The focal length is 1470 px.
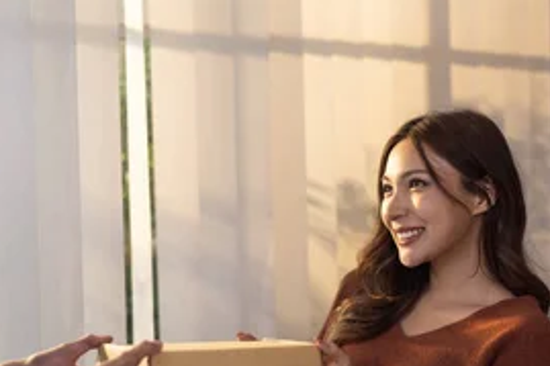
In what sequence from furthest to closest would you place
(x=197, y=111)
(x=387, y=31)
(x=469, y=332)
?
(x=387, y=31)
(x=197, y=111)
(x=469, y=332)

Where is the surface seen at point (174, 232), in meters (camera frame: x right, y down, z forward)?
(-0.20, 0.10, 2.91)

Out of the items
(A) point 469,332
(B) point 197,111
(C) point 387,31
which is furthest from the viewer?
(C) point 387,31

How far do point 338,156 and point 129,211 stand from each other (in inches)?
27.5

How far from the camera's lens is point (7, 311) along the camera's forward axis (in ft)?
8.43

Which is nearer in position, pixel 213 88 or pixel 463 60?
pixel 213 88

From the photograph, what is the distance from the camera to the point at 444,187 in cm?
256

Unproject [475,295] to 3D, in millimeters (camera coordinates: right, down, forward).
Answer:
(351, 197, 2591)

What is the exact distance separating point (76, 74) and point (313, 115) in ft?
2.70

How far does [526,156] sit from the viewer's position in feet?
13.3

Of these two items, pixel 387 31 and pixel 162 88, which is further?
pixel 387 31

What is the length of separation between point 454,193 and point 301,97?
28.1 inches

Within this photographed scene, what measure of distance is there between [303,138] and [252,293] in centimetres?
38

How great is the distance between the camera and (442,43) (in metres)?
3.76

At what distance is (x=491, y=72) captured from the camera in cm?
393

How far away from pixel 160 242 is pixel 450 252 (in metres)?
0.60

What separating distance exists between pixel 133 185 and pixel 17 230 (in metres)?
0.37

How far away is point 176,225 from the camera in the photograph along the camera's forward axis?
291 cm

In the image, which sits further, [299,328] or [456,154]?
[299,328]

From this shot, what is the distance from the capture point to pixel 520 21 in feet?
13.2

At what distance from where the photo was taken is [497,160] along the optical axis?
8.49 ft

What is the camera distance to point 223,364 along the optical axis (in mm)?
2074

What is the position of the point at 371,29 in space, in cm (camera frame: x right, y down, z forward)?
(23, -36, 355)
